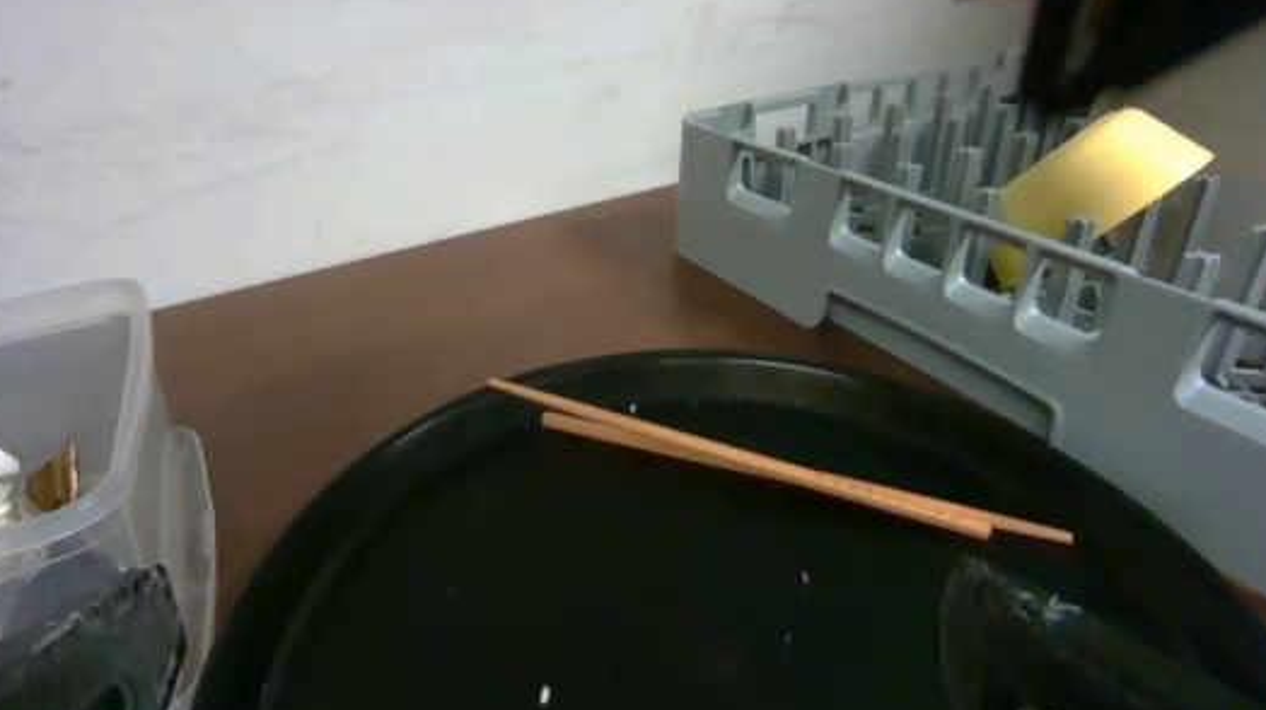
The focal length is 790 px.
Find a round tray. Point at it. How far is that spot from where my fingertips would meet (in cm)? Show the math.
Where the fingertips would meet: pixel (556, 605), depth: about 9.5 cm
Round tray: pixel (539, 592), depth: about 31.7 cm
Ahead = object depth - fingertip depth = 31.7 - 9.5 = 22.2 cm
Right of the fingertips: about -0.9 cm
Down from the fingertips: about 7.4 cm
Distance = sqrt(ahead^2 + right^2 + down^2) = sqrt(22.2^2 + (-0.9)^2 + 7.4^2) = 23.4 cm
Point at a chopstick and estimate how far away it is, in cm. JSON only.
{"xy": [593, 431], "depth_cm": 39.4}
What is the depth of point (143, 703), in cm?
8.7
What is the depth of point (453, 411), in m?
0.39
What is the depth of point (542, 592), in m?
0.32
